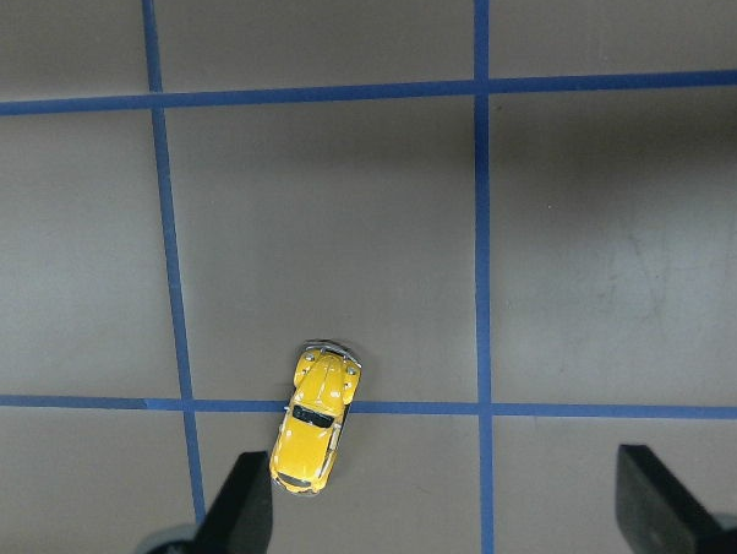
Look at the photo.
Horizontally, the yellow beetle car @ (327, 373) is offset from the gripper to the left.
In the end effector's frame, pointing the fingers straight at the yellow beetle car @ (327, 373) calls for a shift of 6.5 centimeters to the left and 5.4 centimeters down.
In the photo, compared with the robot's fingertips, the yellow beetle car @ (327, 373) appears higher.
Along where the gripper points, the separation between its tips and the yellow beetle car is 25.6 centimeters.
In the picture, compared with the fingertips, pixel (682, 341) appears higher.
